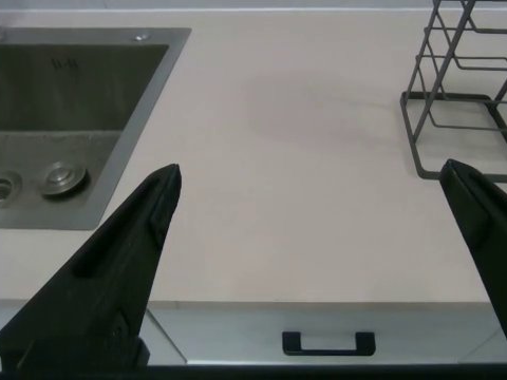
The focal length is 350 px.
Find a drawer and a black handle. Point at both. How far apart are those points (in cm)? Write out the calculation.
Drawer: pixel (227, 334), depth ≈ 32.9 cm
Black handle: pixel (365, 342), depth ≈ 35.3 cm
Difference across the image ≈ 13.9 cm
Depth difference = 35.3 − 32.9 = 2.4 cm
Distance = √(difference across the image² + depth difference²) = √(13.9² + 2.4²) = 14.1 cm
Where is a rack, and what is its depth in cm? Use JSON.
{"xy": [477, 63], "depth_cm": 50.5}
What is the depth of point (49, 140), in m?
0.646
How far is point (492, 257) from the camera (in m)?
0.099
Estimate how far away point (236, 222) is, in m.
0.309
